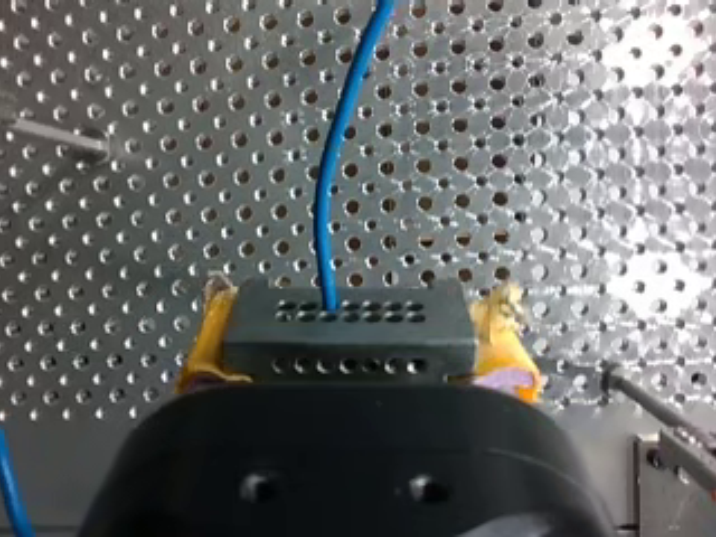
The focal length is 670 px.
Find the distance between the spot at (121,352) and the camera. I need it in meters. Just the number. 0.382
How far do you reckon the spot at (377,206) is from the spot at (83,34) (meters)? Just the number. 0.188
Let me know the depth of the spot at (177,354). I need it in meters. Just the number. 0.380
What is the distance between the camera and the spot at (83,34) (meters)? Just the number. 0.370
